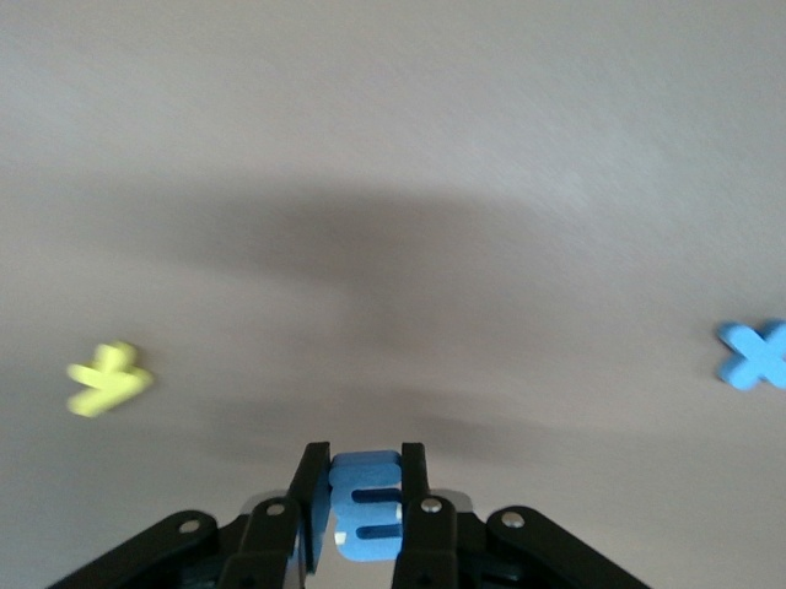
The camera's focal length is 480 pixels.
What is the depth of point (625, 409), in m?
0.187
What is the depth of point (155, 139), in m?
0.185
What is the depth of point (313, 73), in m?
0.174
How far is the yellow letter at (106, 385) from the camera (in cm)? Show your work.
Real size ≈ 2.4 cm
Opposite edges: (91, 359), (118, 405)
Size in pixels = √((118 − 91)² + (405 − 359)²) = 53 px
Depth = focal length × real size ÷ size in pixels = 480 × 2.4 ÷ 53 = 21.7 cm
